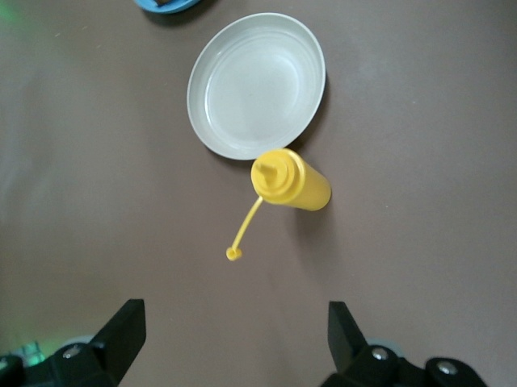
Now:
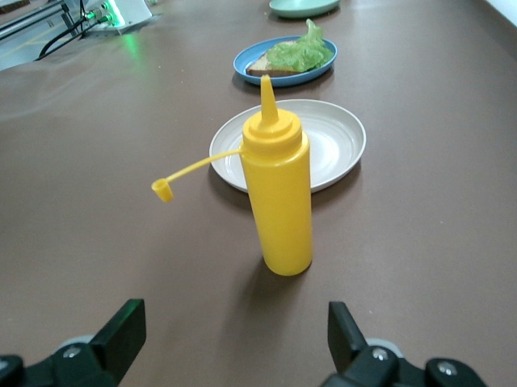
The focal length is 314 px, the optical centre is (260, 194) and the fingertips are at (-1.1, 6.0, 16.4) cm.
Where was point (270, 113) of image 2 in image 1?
[271, 170]
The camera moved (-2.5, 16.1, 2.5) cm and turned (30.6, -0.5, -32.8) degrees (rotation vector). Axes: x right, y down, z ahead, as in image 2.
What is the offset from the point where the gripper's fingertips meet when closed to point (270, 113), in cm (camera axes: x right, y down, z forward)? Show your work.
Same point in image 1: (271, 170)
Lens distortion: small
Without the rotation = (271, 170) rotated by (-30.6, 0.5, 32.8) degrees = (236, 351)
Disparity in y = 351 - 113 = 238 px
Pixels from centre = 351 - 194 = 157 px
Depth = (focal length * move down - pixels from centre * move ahead) / disparity = (314 * 16.1 - 157 * 2.5) / 238 = (5055.4 - 392.5) / 238 = 4662.9 / 238 = 19.6 cm
Right of the camera = (x - centre x) * depth / focal length = (270 - 260) * 19.6 / 314 = 0.6 cm
Down from the camera = (y - centre y) * depth / focal length = (113 - 194) * 19.6 / 314 = -5.1 cm
From the fingertips = (right, down, depth) - fingertips = (0.6, -5.1, 19.6) - (-1.1, 6.0, 16.4) = (1.7, -11.1, 3.2) cm
Between the fingers? no
